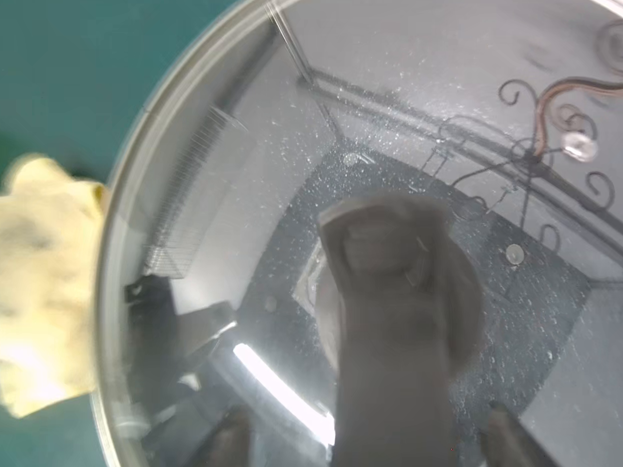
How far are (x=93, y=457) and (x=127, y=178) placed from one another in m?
0.243

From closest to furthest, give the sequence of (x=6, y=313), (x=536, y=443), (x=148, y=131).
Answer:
(x=536, y=443) → (x=148, y=131) → (x=6, y=313)

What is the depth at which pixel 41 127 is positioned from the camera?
356 millimetres

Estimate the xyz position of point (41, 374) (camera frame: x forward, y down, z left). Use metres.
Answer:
(0.260, 0.091, 0.183)

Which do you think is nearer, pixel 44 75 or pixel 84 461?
pixel 84 461

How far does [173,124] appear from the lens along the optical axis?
7.35 inches

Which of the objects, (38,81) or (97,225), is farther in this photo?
(38,81)

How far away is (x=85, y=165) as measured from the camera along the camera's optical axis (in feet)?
1.099

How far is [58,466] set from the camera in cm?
31.2

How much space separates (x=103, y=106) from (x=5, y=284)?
6.18 inches

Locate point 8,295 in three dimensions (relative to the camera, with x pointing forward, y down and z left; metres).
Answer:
(0.274, 0.042, 0.214)

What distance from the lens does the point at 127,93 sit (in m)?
0.328

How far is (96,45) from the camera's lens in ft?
1.134

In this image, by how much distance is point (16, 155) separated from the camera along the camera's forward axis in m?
0.362

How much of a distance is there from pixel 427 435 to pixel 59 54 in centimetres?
43.6

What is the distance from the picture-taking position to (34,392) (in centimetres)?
26.2

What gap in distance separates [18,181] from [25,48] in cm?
16.4

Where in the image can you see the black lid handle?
[392,330]
